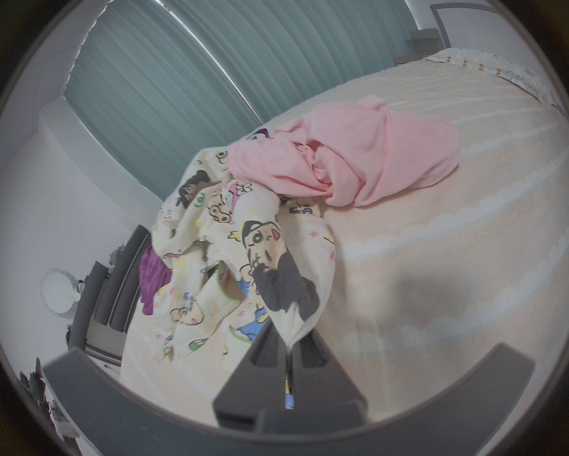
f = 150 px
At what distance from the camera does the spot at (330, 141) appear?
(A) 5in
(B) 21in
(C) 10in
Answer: A
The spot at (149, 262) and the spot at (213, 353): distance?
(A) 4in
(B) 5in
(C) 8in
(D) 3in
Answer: C
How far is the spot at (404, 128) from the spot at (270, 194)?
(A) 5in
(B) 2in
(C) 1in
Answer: A
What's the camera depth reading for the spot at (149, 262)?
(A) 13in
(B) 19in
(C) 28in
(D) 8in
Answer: D
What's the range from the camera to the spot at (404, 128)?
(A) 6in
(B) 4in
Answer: B
